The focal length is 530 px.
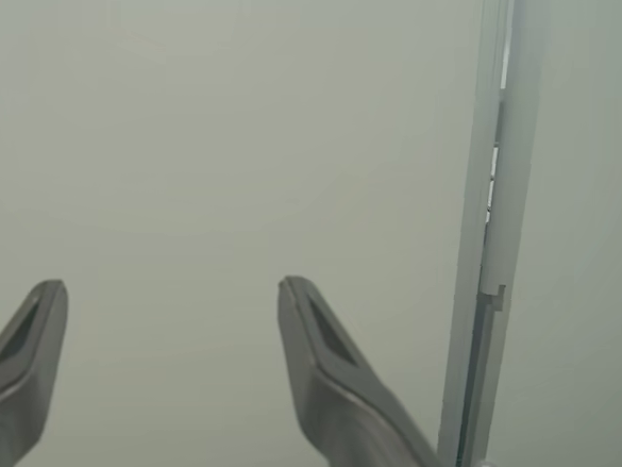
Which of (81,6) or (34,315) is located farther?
(81,6)

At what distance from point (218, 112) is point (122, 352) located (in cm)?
35.2

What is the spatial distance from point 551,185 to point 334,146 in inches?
10.34

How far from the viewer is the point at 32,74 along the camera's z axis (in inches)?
23.57

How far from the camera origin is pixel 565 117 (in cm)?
71.2

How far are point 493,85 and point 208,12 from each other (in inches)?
13.70

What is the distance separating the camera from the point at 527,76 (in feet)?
2.265

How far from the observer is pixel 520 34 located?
0.671 meters

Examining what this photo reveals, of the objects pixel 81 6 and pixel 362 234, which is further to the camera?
pixel 362 234

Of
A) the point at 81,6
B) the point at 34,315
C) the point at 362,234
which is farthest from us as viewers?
the point at 362,234

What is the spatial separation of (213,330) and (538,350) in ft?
1.357

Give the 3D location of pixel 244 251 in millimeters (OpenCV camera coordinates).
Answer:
(-87, 25, 693)

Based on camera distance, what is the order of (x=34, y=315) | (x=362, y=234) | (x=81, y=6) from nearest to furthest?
(x=34, y=315)
(x=81, y=6)
(x=362, y=234)

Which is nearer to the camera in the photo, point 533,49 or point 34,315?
point 34,315

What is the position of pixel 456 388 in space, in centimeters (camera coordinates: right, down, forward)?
(18.1, 20.2, 77.4)

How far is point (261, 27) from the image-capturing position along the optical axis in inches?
24.84

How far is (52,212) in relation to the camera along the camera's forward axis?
2.104 ft

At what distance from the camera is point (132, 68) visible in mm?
618

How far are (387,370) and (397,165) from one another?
0.263m

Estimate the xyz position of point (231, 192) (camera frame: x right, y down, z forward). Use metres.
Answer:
(-0.101, -0.052, 0.673)

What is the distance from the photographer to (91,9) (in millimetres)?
593

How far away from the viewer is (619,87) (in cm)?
70.6

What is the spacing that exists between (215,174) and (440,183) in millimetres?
276
